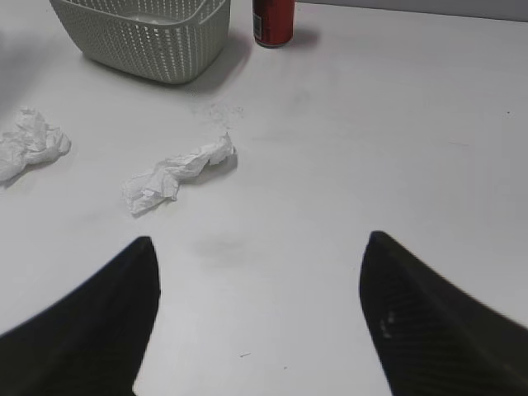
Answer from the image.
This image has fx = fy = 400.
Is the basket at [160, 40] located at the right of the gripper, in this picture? No
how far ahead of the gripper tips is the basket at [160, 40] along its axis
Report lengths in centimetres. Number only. 36.9
